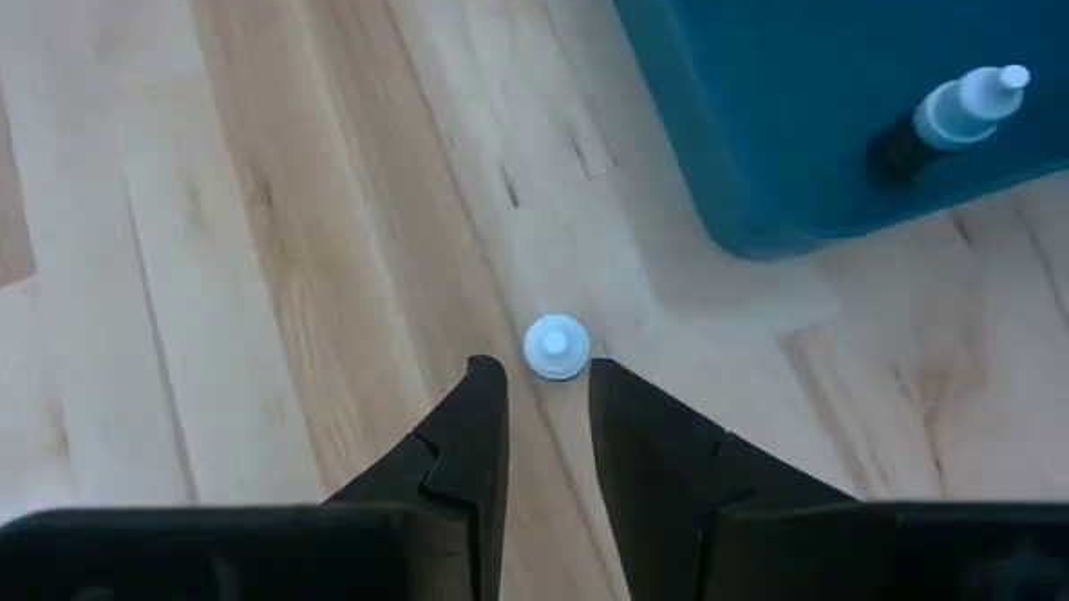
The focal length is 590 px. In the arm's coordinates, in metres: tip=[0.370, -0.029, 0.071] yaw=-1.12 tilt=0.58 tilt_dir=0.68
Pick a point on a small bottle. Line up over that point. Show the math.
Small bottle: at (957, 114)
Spot straight below the gripper: (562, 389)
Error right in the picture ~ 0.106 m
Error up in the picture ~ 0.070 m
Picture right, in the arm's axes = (cos(yaw), sin(yaw)) = (cos(-1.12), sin(-1.12)) = (0.436, -0.900)
Picture up, in the arm's axes = (-sin(yaw), cos(yaw)) = (0.900, 0.436)
Move = error right * picture right + error up * picture up = 0.106 * (0.436, -0.900) + 0.070 * (0.900, 0.436) = (0.109, -0.065) m
Goal = tip + move = (0.370, -0.029) + (0.109, -0.065) = (0.479, -0.094) m
Length of the move = sqrt(0.109**2 + (-0.065)**2) = 0.127 m
Lined up before the move (within 0.02 m)? 0.127 >= 0.02, so no
